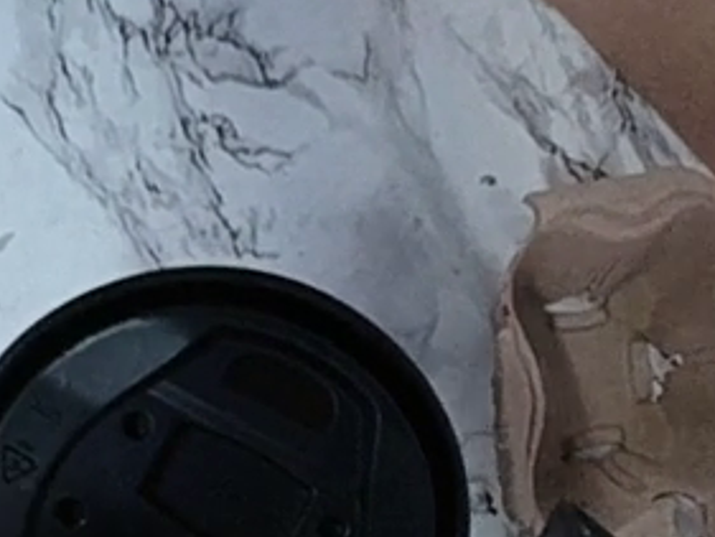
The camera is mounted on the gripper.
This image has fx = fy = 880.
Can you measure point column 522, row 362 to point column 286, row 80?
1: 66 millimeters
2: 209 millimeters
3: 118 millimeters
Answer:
3
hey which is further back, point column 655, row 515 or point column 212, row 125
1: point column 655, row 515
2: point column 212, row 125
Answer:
2
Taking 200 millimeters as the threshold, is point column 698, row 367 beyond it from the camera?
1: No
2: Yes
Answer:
2
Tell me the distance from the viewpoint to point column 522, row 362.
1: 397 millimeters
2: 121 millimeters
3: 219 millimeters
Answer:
3
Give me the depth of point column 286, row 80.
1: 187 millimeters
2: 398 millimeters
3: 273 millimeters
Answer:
3
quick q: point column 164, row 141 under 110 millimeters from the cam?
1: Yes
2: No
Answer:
2
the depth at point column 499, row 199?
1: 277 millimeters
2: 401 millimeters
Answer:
1
